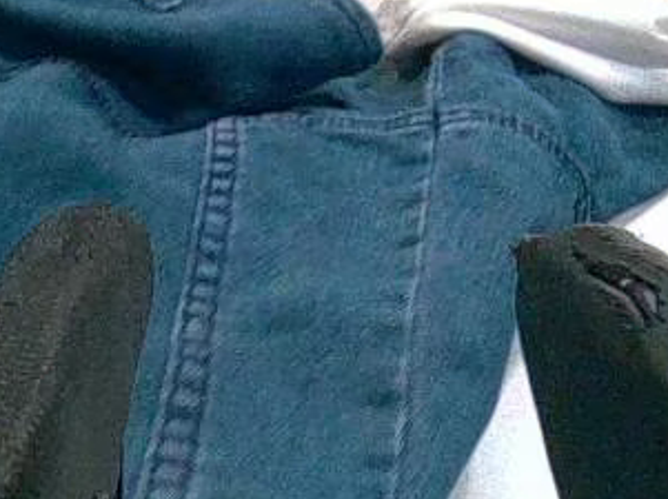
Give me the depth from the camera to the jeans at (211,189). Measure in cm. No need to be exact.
Estimated at 27 cm.

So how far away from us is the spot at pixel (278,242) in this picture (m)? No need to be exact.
Estimated at 0.26 m.

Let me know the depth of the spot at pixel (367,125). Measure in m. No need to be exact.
About 0.29 m.

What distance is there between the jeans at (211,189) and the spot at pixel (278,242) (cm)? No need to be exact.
Roughly 3 cm.

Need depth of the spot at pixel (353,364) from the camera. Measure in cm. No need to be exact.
22 cm.

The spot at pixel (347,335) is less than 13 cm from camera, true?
no

